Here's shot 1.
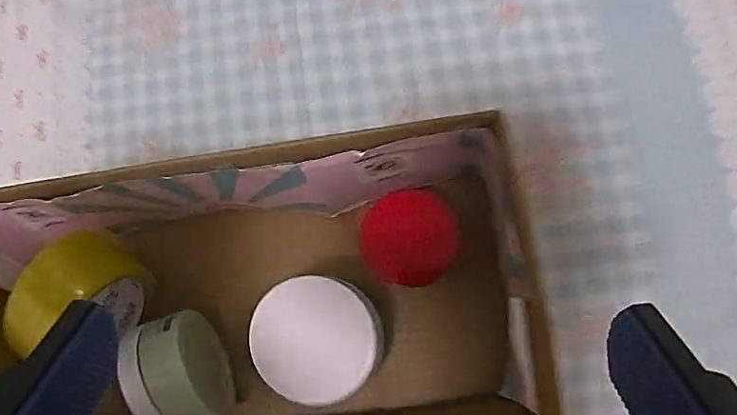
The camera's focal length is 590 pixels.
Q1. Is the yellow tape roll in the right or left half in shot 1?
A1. left

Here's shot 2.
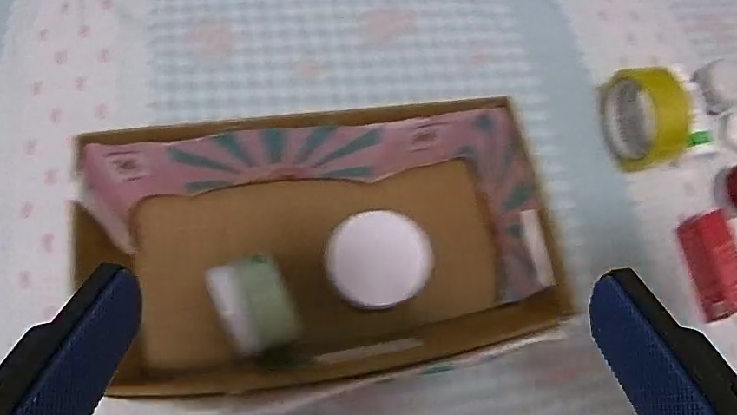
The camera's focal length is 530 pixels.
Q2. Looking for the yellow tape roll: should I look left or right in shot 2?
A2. right

